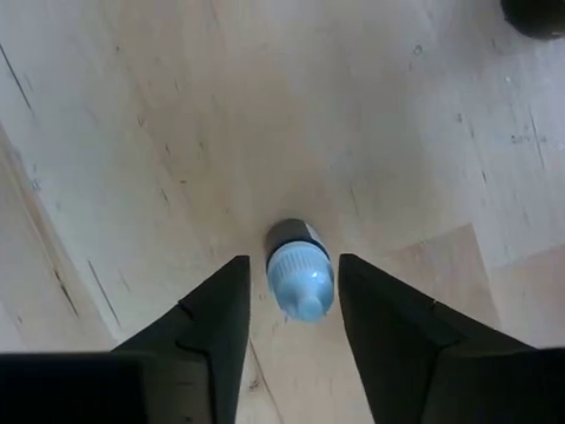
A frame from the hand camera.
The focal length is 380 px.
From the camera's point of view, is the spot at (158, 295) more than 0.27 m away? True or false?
false
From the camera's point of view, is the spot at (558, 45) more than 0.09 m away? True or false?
true
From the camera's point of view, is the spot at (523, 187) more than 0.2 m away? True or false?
false
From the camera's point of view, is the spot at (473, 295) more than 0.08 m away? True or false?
true
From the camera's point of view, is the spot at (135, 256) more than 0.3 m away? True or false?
false
